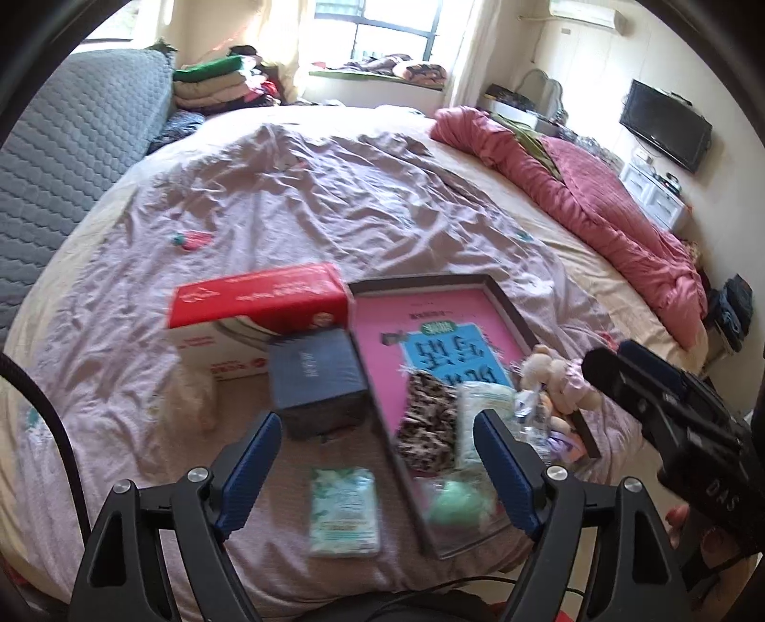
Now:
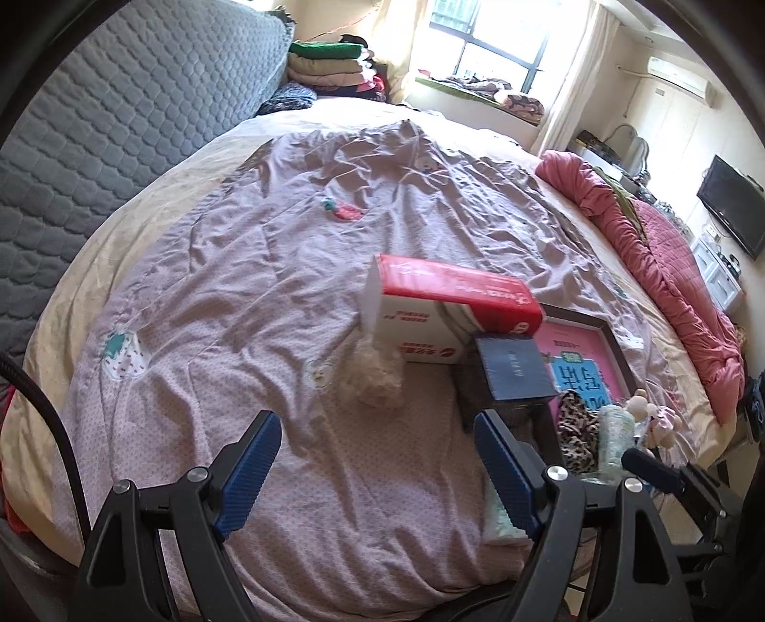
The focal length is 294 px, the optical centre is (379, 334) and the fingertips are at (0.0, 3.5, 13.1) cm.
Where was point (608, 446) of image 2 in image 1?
[463, 437]
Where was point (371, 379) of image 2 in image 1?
[178, 408]
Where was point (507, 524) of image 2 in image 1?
[321, 538]
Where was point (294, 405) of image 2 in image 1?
[138, 439]
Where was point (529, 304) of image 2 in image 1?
[328, 291]
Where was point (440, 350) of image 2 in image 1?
[250, 363]
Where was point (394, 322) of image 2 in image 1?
[189, 350]
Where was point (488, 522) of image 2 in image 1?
[310, 535]
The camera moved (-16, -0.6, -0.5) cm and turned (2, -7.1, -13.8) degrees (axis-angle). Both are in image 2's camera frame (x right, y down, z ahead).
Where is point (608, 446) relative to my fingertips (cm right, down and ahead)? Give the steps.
In image 1: (463, 437)
Lens distortion: too large to triangulate
Estimated depth ≈ 21.5 cm
Right of the camera ≈ 23.3 cm
Down from the camera ≈ 11.4 cm
Offset = (right, down, depth) - fingertips = (23.3, 11.4, 21.5) - (0.0, 3.5, 13.1) = (23.3, 7.9, 8.4) cm
Between the fingers? no
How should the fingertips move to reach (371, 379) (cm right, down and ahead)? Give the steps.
In image 1: (178, 408)
Lens distortion: too large to triangulate
Estimated depth ≈ 23.9 cm
Right of the camera = (x - centre x) * depth / focal length = (371 - 379) * 23.9 / 294 = -0.7 cm
Down from the camera = (y - centre y) * depth / focal length = (379 - 334) * 23.9 / 294 = 3.7 cm
Offset = (right, down, depth) - fingertips = (-0.7, 3.7, 23.9) - (0.0, 3.5, 13.1) = (-0.7, 0.2, 10.8) cm
Between the fingers? no
